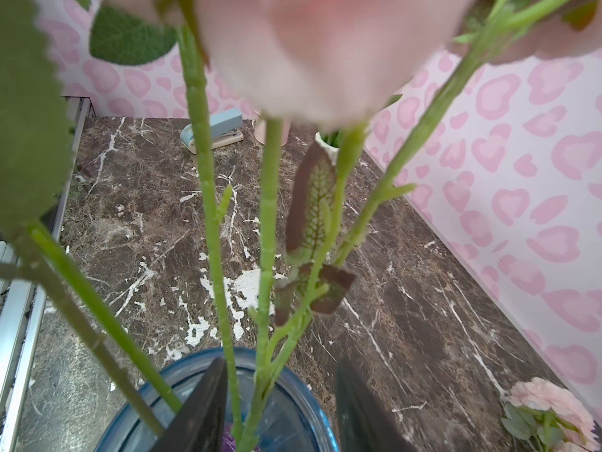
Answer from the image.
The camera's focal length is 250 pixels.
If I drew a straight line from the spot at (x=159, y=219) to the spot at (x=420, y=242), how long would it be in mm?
Around 524 millimeters

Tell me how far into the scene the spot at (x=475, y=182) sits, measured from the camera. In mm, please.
Around 555 millimeters

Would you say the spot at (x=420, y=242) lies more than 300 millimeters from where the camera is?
Yes

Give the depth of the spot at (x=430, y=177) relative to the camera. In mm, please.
Around 639 millimeters

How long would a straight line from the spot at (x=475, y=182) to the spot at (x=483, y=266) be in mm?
Around 164 millimeters

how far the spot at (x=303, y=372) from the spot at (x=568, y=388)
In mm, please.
Around 436 millimeters

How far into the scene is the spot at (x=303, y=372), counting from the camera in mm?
Around 335 millimeters

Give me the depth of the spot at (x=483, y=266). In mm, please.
Around 557 millimeters

